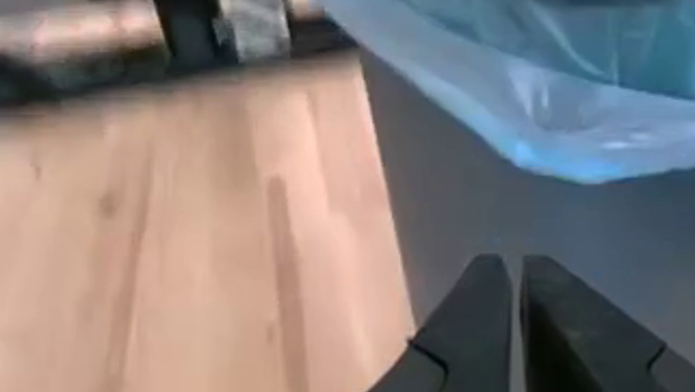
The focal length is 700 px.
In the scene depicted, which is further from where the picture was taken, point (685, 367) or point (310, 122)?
point (310, 122)

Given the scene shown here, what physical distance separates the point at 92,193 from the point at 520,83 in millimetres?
459

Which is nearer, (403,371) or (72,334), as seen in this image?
(403,371)

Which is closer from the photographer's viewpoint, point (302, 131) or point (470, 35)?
point (470, 35)

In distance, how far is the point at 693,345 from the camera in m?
0.332

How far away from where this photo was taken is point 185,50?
66.7cm

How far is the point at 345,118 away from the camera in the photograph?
60.8 cm

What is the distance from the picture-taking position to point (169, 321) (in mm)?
469

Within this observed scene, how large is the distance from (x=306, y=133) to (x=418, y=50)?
38.9 cm

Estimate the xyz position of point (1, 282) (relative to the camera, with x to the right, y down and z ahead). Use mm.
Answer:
(-230, 58, 518)

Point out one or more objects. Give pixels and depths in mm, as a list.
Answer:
- light blue liner (680, 46): 171 mm

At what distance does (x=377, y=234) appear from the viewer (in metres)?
0.498

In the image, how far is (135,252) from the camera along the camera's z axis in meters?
0.522

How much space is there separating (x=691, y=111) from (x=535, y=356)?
4.44 inches

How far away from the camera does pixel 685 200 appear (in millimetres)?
227

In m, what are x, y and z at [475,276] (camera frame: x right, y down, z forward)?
(0.018, 0.011, 0.095)

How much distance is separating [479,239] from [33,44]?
61.9 centimetres

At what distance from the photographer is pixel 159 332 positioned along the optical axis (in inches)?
18.30
